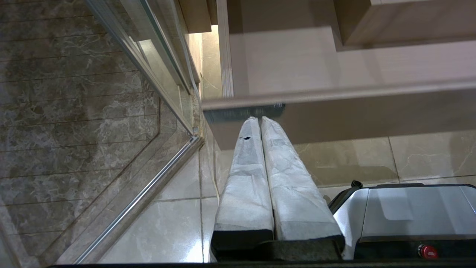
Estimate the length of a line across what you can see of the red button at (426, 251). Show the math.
True span: about 3.3 cm
Opposite edges: (418, 251), (437, 251)
Span in the image = 437 - 418 = 19 px
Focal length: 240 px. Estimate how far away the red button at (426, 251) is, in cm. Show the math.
Distance from the camera = focal length * true span / span in the image = 240 * 3.3 / 19 = 41.7 cm
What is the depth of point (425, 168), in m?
0.719
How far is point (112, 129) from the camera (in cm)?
72.7
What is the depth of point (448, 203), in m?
0.461
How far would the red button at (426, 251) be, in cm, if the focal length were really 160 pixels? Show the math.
Distance from the camera = focal length * true span / span in the image = 160 * 3.3 / 19 = 27.8 cm
